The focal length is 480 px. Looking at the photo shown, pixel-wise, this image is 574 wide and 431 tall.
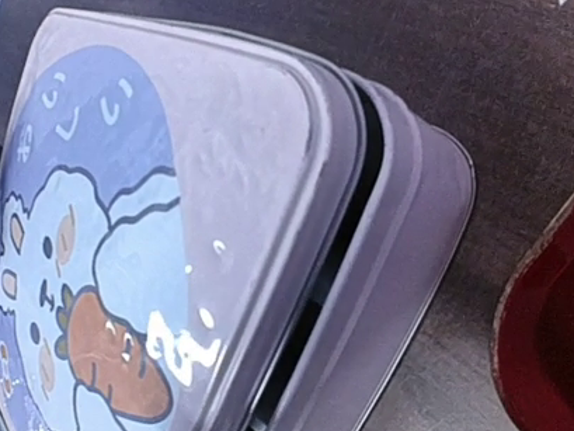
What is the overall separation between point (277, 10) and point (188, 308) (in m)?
0.14

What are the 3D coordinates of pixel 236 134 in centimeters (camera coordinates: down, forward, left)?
(-1.6, 9.5, 1.0)

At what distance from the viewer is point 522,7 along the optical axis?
12.6cm

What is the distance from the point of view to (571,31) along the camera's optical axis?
0.12 meters

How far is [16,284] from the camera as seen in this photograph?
0.17 metres

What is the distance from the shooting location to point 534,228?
122mm

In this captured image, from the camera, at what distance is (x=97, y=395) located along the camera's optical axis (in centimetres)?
12.3

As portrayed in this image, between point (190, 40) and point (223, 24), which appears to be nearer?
point (190, 40)

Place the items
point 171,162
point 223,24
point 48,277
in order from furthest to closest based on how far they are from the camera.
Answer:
1. point 223,24
2. point 48,277
3. point 171,162

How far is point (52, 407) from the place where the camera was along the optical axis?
143mm

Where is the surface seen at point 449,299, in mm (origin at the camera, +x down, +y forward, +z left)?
(25, 136, -49)

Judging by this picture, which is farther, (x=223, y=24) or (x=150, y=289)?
(x=223, y=24)

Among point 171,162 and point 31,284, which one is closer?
point 171,162

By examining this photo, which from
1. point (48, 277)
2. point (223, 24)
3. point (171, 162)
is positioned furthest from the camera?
point (223, 24)

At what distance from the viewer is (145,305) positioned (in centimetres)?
11.0

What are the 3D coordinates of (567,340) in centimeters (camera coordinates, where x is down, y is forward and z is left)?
(3.3, 11.0, -7.6)

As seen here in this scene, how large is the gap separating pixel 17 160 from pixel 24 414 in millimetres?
106

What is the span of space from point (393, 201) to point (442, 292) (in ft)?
0.19

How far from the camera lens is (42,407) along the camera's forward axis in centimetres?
14.9

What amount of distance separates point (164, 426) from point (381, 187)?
0.07 m

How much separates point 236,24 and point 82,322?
0.14 metres

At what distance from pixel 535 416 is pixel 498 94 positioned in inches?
3.54

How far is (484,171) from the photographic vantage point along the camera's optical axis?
5.21 inches
